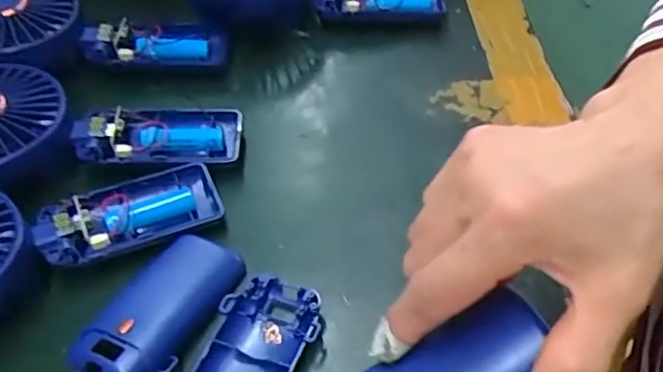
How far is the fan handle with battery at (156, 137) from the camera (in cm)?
38.3
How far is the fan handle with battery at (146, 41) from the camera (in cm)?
43.5
